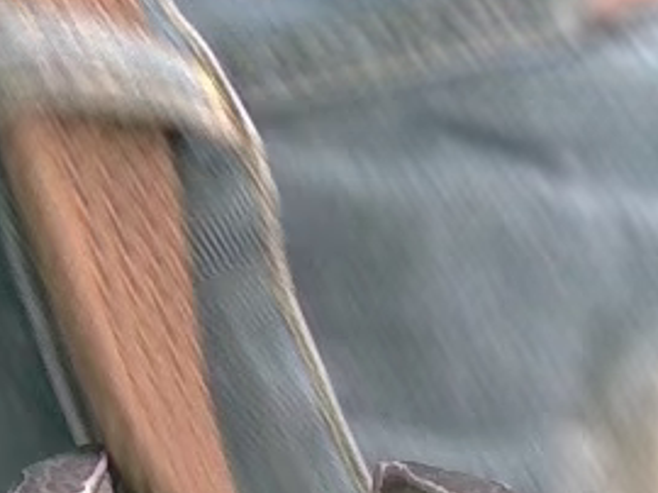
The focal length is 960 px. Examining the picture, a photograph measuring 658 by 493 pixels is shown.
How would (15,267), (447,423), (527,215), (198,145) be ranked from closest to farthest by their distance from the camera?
(15,267), (198,145), (447,423), (527,215)

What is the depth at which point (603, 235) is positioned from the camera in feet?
0.640

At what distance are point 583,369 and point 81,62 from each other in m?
0.110

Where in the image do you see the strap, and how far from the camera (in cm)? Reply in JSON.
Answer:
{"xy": [106, 252], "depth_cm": 10.2}

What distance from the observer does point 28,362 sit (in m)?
0.097

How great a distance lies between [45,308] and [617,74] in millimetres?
155

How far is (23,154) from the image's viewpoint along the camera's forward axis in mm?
98

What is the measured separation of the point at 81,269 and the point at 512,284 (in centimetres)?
9.5

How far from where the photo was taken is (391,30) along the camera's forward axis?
18.0cm

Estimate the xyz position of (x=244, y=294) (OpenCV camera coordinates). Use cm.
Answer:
(-1.1, 0.6, 11.9)

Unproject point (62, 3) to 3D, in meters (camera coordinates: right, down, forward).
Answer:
(-0.031, -0.028, 0.110)

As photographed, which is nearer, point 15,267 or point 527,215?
point 15,267

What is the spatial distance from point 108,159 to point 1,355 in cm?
2.5

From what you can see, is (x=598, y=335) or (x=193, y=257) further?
(x=598, y=335)

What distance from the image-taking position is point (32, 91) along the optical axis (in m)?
0.101

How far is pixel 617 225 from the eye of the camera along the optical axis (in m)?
0.199

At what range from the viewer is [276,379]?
0.381 ft

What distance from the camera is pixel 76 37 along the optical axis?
10.7 cm
